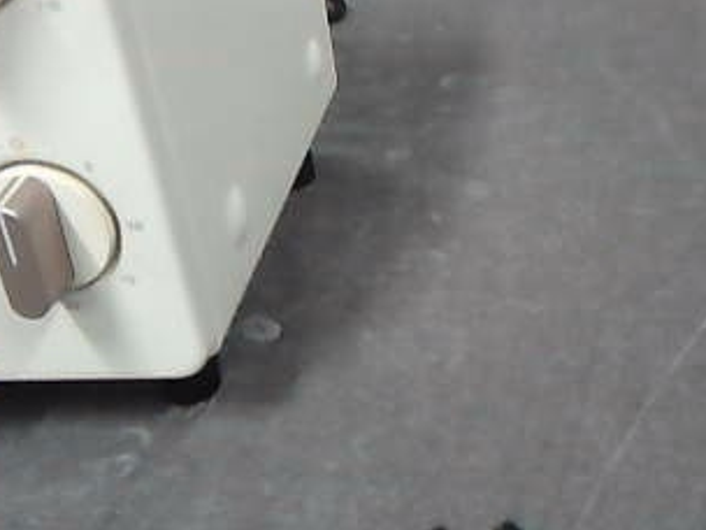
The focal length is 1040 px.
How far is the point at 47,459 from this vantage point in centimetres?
32.2

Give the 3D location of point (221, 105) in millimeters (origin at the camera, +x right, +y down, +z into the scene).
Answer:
(-38, -47, 316)

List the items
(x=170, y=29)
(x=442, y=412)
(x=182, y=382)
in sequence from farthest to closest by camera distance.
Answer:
(x=182, y=382), (x=442, y=412), (x=170, y=29)

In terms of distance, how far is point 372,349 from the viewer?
1.140ft

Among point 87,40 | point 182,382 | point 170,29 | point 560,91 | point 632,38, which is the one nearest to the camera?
point 87,40

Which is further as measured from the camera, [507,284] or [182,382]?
[507,284]

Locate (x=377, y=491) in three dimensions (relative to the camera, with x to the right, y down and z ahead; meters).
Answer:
(0.007, 0.063, 0.291)

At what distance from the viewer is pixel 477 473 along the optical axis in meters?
0.292

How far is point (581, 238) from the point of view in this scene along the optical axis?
39.2 centimetres

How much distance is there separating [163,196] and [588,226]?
18.7cm

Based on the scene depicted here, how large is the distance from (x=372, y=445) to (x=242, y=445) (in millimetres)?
39

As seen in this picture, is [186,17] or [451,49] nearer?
[186,17]

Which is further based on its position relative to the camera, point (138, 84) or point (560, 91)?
point (560, 91)

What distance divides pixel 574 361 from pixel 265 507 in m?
0.108

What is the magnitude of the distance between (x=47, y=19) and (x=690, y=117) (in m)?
0.312

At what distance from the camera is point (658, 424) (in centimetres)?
29.7

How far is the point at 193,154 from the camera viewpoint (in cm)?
29.3

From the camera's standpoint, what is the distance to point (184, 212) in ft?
0.937

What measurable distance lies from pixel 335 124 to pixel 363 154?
40 mm

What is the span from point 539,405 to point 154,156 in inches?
5.26

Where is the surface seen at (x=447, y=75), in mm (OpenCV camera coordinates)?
(49, -98, 543)

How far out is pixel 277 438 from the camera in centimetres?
31.6

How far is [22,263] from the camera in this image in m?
0.265
